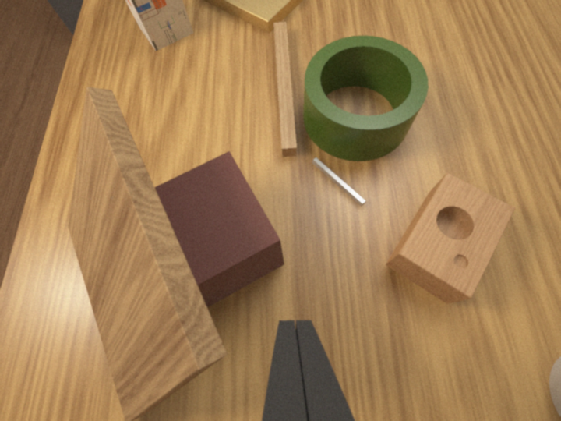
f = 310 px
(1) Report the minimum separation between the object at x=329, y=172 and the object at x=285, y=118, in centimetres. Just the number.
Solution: 1.6
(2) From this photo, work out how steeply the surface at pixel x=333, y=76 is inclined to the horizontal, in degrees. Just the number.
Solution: 90
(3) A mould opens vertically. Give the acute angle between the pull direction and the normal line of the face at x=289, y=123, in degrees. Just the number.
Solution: 0
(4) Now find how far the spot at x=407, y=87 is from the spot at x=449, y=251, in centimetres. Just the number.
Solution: 14.4
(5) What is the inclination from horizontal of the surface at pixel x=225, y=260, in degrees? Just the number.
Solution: 0
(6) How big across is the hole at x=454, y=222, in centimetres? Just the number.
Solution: 2.6
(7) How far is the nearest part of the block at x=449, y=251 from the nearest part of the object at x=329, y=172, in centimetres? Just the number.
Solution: 4.0
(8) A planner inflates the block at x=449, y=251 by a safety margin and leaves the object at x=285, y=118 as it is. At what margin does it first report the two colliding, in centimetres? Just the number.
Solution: 11.7
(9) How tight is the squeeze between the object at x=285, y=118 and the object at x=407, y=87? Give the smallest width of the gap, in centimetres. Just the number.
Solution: 1.0
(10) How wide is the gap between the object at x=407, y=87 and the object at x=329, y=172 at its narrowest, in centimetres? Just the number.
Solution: 1.1
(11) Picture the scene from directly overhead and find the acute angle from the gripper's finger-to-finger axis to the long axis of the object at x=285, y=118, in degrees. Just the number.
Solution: 88
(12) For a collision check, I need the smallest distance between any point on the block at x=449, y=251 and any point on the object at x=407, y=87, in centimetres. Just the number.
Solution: 5.0
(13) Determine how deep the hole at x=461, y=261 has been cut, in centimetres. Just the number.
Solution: 0.3
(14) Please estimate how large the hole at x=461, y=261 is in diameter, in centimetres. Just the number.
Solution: 1.0
